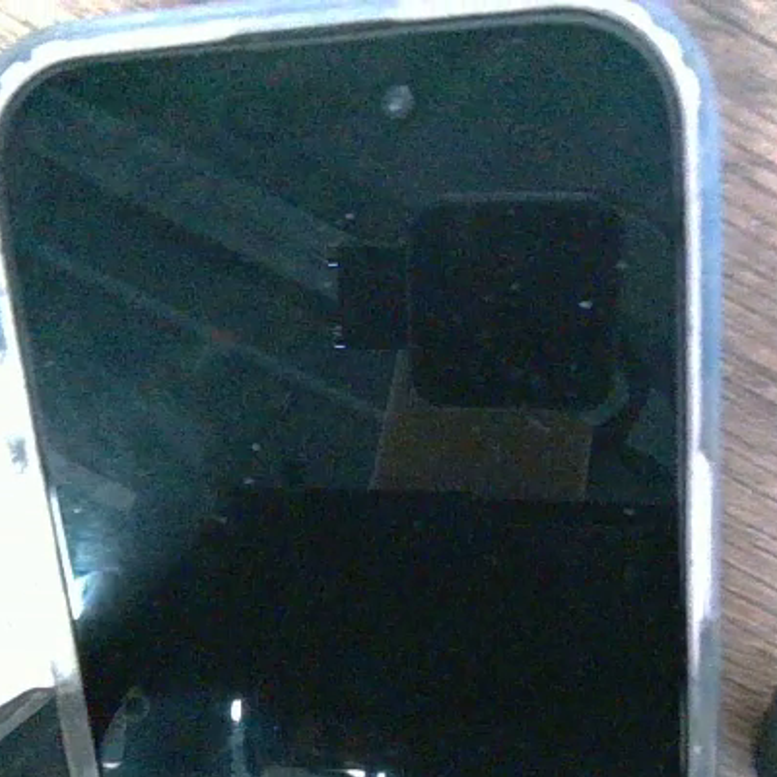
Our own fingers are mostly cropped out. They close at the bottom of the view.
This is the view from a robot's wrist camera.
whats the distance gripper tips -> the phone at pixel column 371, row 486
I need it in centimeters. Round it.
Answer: 3 cm
